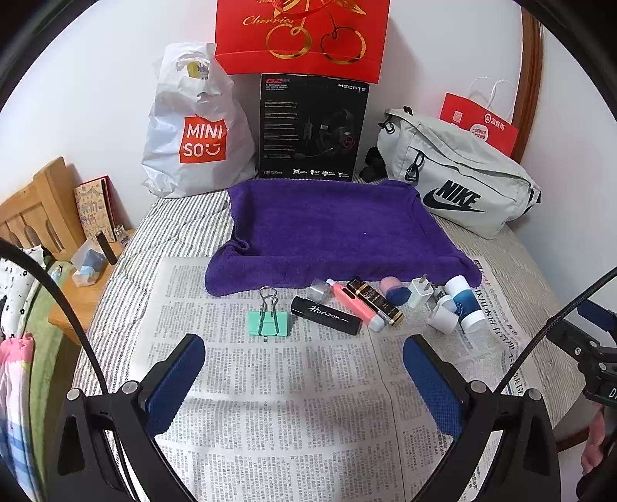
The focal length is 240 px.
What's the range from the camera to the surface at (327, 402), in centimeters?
Looks like 19.6 cm.
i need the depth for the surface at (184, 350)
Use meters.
It's 0.087 m away.
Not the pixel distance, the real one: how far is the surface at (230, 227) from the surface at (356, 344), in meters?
~0.264 m
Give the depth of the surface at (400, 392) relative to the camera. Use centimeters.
20.3 cm from the camera.
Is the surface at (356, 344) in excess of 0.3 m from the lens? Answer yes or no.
No.
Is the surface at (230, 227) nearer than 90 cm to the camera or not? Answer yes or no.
Yes.
